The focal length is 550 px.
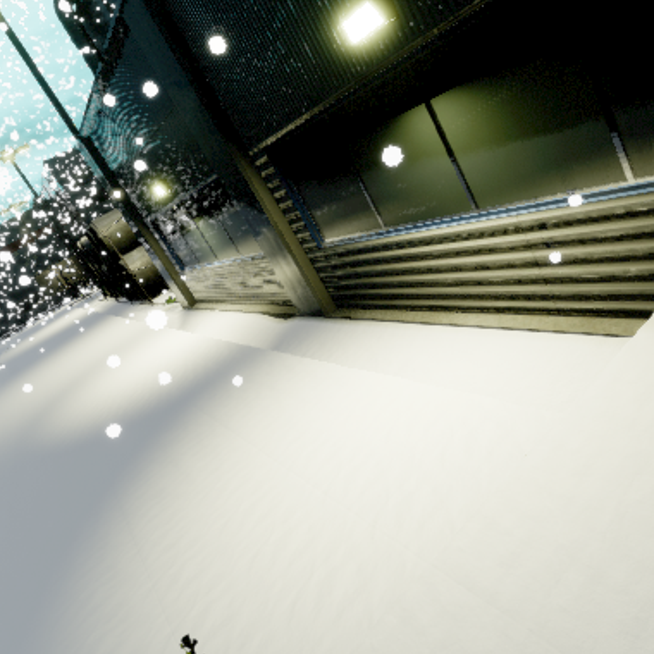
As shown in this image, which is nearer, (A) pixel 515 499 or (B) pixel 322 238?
(A) pixel 515 499

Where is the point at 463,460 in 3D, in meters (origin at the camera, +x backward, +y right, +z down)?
(-3.51, 0.88, 0.84)

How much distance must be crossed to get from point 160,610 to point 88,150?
505 inches

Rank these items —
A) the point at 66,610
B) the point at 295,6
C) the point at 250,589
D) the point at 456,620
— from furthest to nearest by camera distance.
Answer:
the point at 295,6 > the point at 66,610 > the point at 250,589 > the point at 456,620

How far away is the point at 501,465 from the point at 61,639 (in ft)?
11.1

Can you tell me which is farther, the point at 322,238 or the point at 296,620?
the point at 322,238

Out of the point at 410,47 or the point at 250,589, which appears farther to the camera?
the point at 410,47

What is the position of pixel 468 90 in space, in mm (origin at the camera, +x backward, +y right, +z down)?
(-4160, 1114, -1859)

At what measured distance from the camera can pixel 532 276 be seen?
4647 mm

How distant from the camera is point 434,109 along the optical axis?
14.9 feet

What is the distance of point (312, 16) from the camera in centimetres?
486

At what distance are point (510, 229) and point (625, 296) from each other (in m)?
1.05

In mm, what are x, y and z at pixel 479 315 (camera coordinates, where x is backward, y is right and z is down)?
(-5506, 1551, -129)

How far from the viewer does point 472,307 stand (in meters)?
5.59

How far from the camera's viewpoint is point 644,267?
3737 mm

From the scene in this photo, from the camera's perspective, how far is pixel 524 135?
4.01m

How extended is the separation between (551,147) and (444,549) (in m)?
2.85

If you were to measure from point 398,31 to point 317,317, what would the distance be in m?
4.83

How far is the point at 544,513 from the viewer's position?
9.29 ft

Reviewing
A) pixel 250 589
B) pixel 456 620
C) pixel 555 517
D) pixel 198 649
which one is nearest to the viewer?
pixel 456 620

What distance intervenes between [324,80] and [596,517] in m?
4.45

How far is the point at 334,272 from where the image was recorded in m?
7.60

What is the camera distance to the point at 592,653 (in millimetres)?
2144
